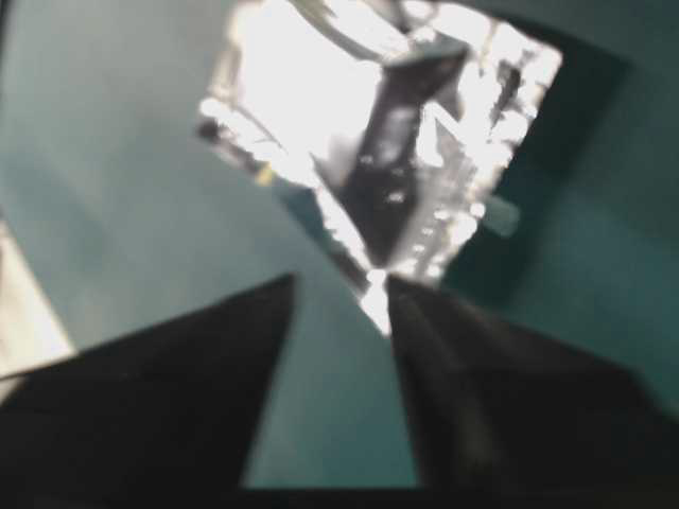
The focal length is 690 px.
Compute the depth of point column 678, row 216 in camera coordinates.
210 millimeters
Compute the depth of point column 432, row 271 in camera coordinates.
272 millimeters
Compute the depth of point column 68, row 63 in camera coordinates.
512 millimeters
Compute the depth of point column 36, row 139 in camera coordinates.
564 millimeters
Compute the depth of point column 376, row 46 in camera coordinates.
285 millimeters
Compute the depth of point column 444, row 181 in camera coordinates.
265 millimeters
